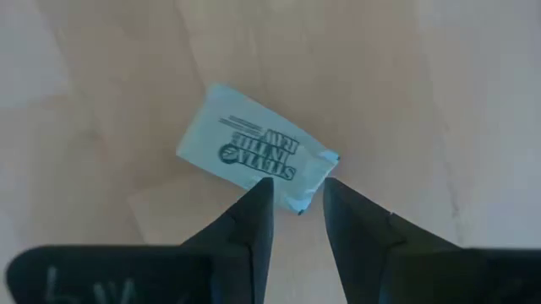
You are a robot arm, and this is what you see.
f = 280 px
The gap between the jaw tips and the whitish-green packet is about 2.4 cm.
